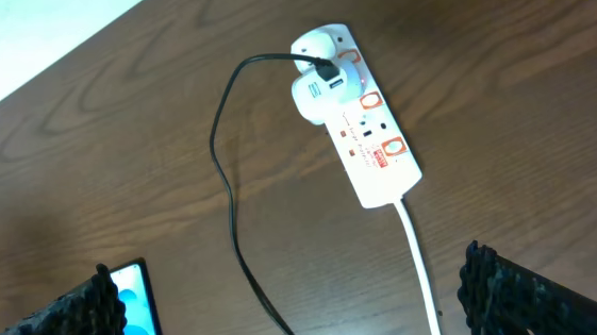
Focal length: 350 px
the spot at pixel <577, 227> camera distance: 31.3 centimeters
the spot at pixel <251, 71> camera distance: 43.6 centimeters
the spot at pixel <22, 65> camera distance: 54.1 centimeters
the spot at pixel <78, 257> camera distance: 48.9 centimeters
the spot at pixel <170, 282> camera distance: 43.5 centimeters
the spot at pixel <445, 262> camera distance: 34.1 centimeters
